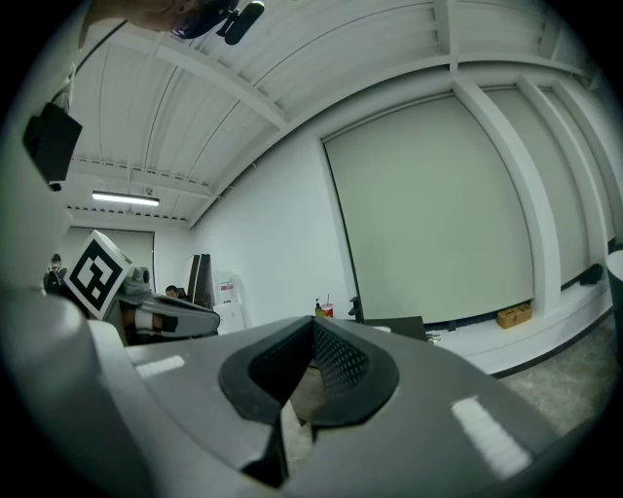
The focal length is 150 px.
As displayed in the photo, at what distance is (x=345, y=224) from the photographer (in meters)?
1.279

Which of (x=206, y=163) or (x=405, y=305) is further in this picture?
(x=206, y=163)

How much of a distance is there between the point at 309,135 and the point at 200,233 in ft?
10.029

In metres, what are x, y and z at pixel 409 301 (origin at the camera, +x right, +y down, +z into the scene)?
(0.720, 0.418, 0.991)

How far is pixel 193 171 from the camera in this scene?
1653mm

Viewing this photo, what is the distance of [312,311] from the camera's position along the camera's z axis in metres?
1.259

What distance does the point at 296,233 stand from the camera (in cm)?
136.9

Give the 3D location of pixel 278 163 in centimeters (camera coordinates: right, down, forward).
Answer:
(-43.9, -96.8, 152.5)

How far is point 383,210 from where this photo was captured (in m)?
1.112

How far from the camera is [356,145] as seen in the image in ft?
3.992

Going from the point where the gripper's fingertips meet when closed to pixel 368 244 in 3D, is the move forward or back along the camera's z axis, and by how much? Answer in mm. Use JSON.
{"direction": "forward", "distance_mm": 1066}

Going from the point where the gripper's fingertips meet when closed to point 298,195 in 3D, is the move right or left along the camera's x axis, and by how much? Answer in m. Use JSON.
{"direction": "left", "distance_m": 0.173}

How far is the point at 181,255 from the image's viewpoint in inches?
105.78

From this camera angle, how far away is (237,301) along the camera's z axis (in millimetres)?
1787

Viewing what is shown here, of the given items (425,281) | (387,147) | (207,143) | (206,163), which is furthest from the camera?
(206,163)

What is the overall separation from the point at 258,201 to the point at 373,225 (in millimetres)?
1350

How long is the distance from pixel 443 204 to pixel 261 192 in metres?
1.843

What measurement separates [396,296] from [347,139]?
1534 millimetres

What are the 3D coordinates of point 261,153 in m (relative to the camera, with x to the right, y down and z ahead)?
(-0.682, -1.162, 1.550)

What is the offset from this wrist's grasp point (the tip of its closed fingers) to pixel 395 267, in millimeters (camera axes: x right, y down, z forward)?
(624, 107, 951)

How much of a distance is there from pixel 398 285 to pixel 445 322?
0.526 m

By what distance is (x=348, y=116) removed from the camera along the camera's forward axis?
3.716 feet

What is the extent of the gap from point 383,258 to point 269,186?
143.6cm

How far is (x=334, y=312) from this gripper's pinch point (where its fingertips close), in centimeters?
116.9

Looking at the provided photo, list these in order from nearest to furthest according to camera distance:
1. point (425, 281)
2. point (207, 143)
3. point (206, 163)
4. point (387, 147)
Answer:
point (425, 281), point (387, 147), point (207, 143), point (206, 163)

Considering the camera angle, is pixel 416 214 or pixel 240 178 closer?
pixel 416 214
